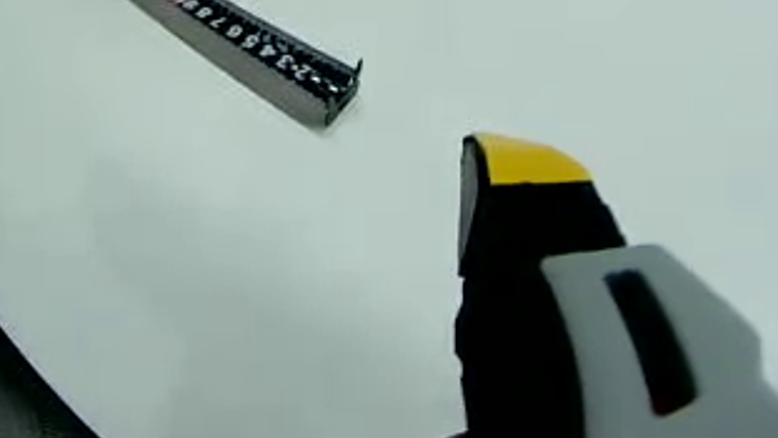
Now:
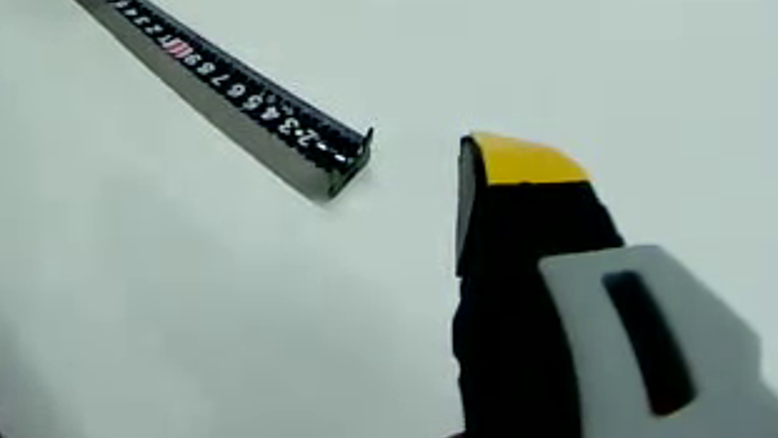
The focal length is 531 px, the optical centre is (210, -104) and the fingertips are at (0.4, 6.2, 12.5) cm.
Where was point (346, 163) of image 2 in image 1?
[339, 93]
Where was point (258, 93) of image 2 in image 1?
[255, 33]
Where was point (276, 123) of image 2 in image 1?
[273, 59]
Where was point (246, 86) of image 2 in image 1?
[243, 27]
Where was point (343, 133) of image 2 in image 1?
[335, 66]
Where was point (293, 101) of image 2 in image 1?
[288, 39]
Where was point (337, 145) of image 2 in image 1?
[330, 77]
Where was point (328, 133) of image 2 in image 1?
[321, 67]
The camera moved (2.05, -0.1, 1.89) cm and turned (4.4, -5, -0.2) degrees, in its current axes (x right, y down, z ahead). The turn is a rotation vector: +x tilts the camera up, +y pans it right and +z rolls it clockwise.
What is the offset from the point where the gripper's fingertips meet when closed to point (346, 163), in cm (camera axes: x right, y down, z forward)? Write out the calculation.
Same point in image 1: (339, 93)
Lens distortion: too large to triangulate
Depth: about 17.2 cm
Right of the camera: about 5.0 cm
Down from the camera: about 9.8 cm
From the fingertips = (right, down, depth) - fingertips = (5.0, 9.8, 17.2) - (0.4, 6.2, 12.5) = (4.6, 3.6, 4.7) cm
Is that point where the fingertips would close? no
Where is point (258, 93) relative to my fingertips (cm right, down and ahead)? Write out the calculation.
Same point in image 1: (255, 33)
Lens distortion: small
Corrected for the turn = (255, 33) rotated by (-4.4, 5, 0.2) degrees = (303, 80)
Parallax in x = 303 - 258 = 45 px
Pixels from centre = 303 - 210 = 93 px
Depth = (focal length * move right - pixels from centre * move ahead) / parallax = (531 * 2.05 - 93 * 1.89) / 45 = (1088.55 - 175.77) / 45 = 912.78 / 45 = 20.3 cm
Right of the camera: about 2.0 cm
Down from the camera: about 8.0 cm
From the fingertips = (right, down, depth) - fingertips = (2.0, 8.0, 20.3) - (0.4, 6.2, 12.5) = (1.6, 1.8, 7.8) cm
Is that point where the fingertips would close? no
